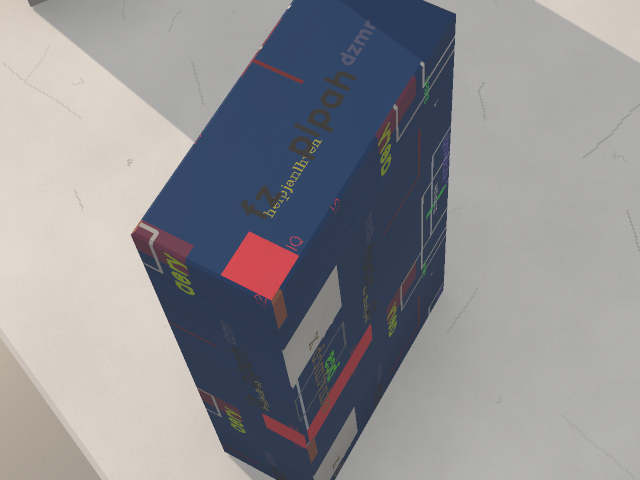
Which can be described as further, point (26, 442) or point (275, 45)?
point (26, 442)

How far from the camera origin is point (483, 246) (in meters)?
0.475

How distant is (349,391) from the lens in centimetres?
39.9

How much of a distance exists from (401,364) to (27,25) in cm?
21.2

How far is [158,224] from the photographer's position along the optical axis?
0.982 feet

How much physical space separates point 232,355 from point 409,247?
7.4 cm

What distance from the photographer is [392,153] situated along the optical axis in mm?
324

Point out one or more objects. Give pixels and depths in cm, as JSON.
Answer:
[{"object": "box", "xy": [310, 229], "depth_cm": 29.6}]

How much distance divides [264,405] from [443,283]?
0.385ft

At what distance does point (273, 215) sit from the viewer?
0.298 meters

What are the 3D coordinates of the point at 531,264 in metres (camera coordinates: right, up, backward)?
(0.076, -0.009, -0.471)

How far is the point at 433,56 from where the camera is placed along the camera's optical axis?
319 millimetres

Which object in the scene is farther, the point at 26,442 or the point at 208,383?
the point at 26,442

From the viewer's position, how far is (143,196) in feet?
1.621

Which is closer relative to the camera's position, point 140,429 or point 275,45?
point 275,45

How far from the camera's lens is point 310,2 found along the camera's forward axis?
32.5cm

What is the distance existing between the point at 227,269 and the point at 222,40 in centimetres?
24.7

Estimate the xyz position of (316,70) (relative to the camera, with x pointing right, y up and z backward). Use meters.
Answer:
(-0.001, 0.041, -0.315)
